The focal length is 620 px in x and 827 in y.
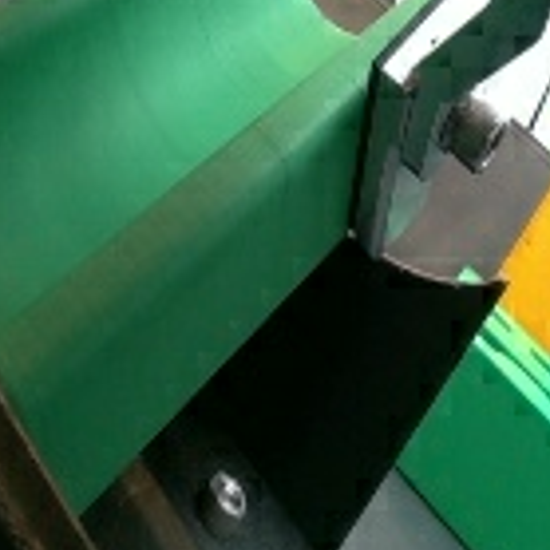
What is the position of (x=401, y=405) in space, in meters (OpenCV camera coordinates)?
(0.029, 0.023, 0.147)

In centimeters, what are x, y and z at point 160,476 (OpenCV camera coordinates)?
(-2.5, 3.3, 13.5)

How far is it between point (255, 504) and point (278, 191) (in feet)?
0.243

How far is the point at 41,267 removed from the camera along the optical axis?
0.340ft

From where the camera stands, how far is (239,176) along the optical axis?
0.094m

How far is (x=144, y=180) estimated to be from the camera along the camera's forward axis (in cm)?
11.5

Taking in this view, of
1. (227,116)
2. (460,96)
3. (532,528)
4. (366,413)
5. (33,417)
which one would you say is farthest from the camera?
(532,528)

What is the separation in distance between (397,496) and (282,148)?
16.6 cm

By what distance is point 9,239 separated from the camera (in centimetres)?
10.2

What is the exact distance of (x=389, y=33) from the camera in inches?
4.32

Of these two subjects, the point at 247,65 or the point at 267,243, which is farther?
the point at 247,65

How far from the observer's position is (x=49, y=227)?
106 mm

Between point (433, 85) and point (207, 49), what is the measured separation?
1.91 inches

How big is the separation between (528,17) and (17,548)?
84 mm

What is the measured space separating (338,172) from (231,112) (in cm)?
2.8

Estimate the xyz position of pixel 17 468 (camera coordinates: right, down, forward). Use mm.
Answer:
(-28, 16, 67)

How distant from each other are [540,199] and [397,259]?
12.9cm

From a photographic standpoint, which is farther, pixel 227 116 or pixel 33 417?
pixel 227 116

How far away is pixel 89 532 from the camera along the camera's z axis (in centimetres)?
11.1

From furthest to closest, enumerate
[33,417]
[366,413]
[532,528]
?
1. [532,528]
2. [366,413]
3. [33,417]

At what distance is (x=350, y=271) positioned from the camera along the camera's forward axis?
15.0 cm

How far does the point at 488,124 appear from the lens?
0.339ft

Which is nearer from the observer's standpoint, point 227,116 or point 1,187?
point 1,187
